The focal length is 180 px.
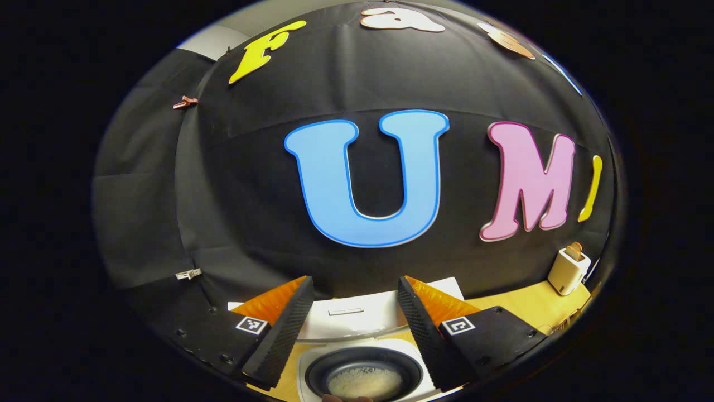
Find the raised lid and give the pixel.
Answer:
(348, 315)

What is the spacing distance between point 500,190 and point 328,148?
38.0 cm

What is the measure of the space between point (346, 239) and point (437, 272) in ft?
0.86

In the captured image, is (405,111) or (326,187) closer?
(405,111)

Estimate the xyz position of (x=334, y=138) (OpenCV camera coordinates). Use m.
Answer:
(-0.045, -0.154, 0.338)

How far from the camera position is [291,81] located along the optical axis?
323 millimetres

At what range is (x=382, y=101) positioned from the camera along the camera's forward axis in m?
0.30

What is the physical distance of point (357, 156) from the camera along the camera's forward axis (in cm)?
34.3

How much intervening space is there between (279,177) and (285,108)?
0.19 meters

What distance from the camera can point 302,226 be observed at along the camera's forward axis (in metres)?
0.43

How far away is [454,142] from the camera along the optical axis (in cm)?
28.8

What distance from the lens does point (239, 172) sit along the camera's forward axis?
1.384ft

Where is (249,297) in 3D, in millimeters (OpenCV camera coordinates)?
(-411, 400, 505)

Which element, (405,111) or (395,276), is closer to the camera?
(405,111)

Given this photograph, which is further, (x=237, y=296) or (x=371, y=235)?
(x=237, y=296)

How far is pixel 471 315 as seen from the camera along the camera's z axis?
65 millimetres

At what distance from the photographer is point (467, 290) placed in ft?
1.43

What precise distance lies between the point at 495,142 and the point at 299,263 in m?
0.60
